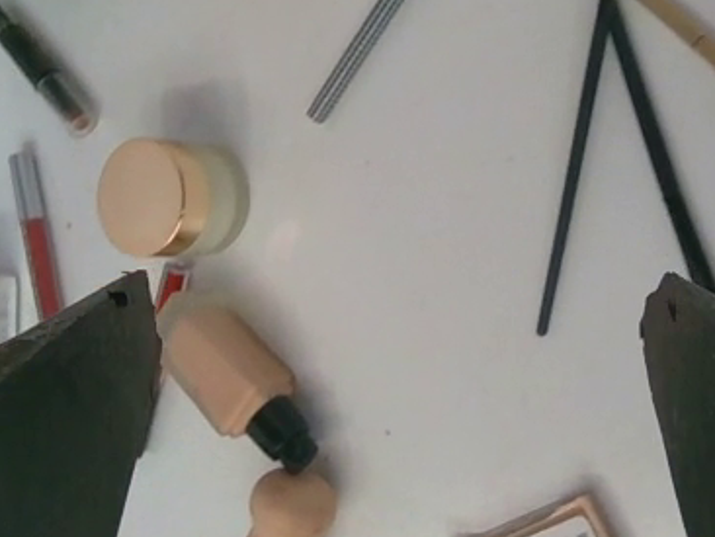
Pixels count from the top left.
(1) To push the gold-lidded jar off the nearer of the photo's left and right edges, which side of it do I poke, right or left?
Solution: right
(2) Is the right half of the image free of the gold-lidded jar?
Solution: yes
